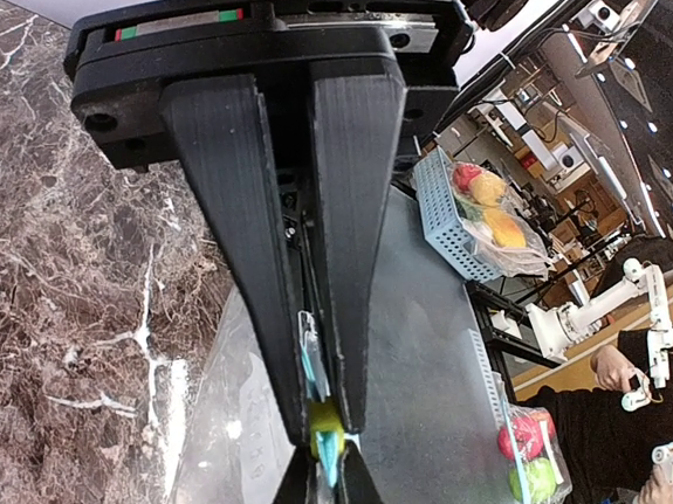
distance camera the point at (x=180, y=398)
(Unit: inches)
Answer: Estimated at 11.8 inches.
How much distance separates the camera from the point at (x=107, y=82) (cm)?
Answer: Roughly 6.7 centimetres from the viewpoint.
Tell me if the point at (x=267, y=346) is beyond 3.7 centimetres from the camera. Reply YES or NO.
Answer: YES
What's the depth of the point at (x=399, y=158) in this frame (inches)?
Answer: The camera is 5.0 inches from the point at (x=399, y=158).
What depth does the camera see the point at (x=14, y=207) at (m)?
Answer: I'd estimate 0.273 metres.
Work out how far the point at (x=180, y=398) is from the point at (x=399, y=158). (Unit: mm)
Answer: 274 millimetres or so.
